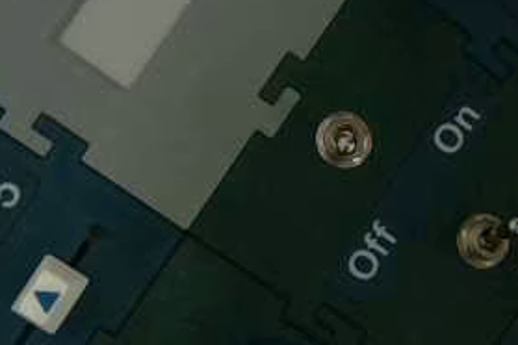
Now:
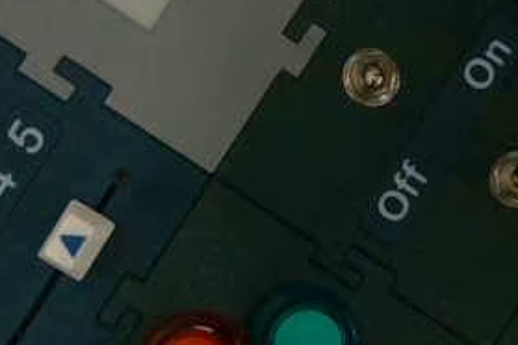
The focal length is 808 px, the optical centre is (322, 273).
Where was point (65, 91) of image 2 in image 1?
[43, 148]
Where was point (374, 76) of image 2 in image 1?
[347, 141]
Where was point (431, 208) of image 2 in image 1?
[400, 268]
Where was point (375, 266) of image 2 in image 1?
[345, 323]
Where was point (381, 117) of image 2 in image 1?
[352, 178]
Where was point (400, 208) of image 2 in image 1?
[370, 267]
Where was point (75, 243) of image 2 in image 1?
[48, 298]
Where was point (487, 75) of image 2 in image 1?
[456, 139]
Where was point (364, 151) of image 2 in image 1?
[335, 211]
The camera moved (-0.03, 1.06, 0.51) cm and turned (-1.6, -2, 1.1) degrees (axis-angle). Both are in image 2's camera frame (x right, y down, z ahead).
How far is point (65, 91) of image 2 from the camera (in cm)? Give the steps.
Same point in image 1: (43, 148)
Lens distortion: small
Corrected for the turn = (43, 148) rotated by (1.6, 2, -1.1) degrees = (70, 131)
Disparity in y = 131 - 91 = 40 px
Pixels from centre = 131 - 273 = -142 px
Depth = (focal length * move down - pixels from centre * move ahead) / disparity = (808 * 1.06 - (-142) * 0.51) / 40 = (856.48 - (-72.42)) / 40 = 928.9 / 40 = 23.2 cm
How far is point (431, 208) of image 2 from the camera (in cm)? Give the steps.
Same point in image 1: (400, 268)
Lens distortion: small
Corrected for the turn = (400, 268) rotated by (1.6, 2, -1.1) degrees = (428, 244)
Disparity in y = 244 - 208 = 36 px
Pixels from centre = 244 - 273 = -29 px
Depth = (focal length * move down - pixels from centre * move ahead) / disparity = (808 * 1.06 - (-29) * 0.51) / 36 = (856.48 - (-14.79)) / 36 = 871.27 / 36 = 24.2 cm
